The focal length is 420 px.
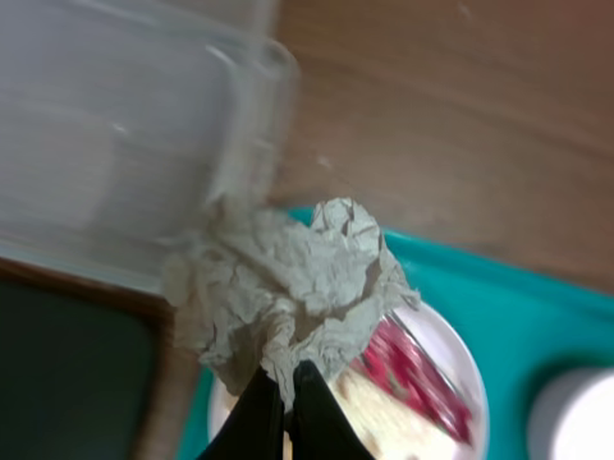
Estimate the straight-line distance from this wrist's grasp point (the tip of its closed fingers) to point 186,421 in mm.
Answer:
237

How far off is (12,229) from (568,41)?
43.9 cm

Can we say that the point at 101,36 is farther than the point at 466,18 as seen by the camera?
No

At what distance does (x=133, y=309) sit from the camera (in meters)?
0.291

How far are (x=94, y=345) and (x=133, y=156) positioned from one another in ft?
0.454

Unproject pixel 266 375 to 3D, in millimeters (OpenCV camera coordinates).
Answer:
(-8, 29, 82)

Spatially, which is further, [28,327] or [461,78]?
[461,78]

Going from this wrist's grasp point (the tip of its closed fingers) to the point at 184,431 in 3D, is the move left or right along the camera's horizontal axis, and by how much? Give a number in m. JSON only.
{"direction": "left", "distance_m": 0.080}

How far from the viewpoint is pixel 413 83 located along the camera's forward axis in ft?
1.036

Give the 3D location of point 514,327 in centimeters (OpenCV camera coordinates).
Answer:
(15.4, 7.2, 31.2)

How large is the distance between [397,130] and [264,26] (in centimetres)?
12.7

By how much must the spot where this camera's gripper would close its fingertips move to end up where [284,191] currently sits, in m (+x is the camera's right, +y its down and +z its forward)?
(-0.012, -0.063, 0.210)

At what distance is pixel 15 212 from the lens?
28.8 centimetres

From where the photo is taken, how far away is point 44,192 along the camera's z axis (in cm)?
29.0

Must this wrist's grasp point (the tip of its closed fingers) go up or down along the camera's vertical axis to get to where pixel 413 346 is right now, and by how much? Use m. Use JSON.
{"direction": "down", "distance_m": 0.040}

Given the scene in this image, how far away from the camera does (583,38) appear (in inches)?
12.88

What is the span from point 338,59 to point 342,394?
243 millimetres

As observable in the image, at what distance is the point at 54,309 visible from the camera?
287 mm

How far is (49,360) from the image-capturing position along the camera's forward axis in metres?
0.285

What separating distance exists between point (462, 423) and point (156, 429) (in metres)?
0.209

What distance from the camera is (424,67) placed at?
31.7 cm

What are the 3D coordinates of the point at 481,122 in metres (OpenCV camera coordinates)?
(0.132, -0.082, 0.319)

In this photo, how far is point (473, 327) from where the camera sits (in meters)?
0.310

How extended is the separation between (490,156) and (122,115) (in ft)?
0.903
